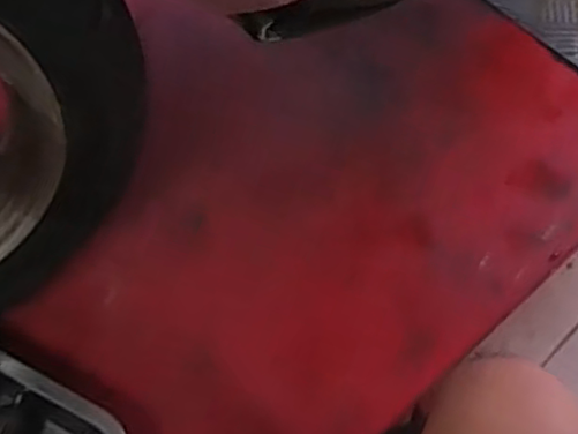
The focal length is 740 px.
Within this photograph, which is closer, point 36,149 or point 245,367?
point 36,149

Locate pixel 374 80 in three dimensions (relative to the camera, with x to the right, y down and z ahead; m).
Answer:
(0.089, -0.142, 0.755)

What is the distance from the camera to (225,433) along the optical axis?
0.610m

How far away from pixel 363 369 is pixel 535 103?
1.040 feet

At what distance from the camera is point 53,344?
0.657 metres

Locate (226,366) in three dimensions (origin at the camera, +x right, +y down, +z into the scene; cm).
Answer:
(-5.1, 12.6, 64.3)

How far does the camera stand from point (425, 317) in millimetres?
630

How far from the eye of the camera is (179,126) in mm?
740

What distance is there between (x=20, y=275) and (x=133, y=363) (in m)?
0.118

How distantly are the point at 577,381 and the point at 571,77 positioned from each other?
40.7cm

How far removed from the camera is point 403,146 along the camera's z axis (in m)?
0.714

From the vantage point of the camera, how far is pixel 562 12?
0.755m

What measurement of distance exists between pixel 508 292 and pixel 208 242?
0.901 ft

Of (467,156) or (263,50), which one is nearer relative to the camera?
(467,156)

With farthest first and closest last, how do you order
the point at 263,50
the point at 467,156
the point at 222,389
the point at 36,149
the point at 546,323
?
1. the point at 546,323
2. the point at 263,50
3. the point at 467,156
4. the point at 222,389
5. the point at 36,149

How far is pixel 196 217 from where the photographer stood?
705 mm

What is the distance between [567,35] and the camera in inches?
29.16

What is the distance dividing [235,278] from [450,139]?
0.807 ft

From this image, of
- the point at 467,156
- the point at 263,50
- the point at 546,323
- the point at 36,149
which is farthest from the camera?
the point at 546,323

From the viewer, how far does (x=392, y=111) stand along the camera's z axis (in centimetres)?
73.7

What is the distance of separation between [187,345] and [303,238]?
139 millimetres

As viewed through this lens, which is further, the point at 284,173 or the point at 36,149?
the point at 284,173

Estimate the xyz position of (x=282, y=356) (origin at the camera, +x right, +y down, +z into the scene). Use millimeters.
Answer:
(-5, 118, 638)
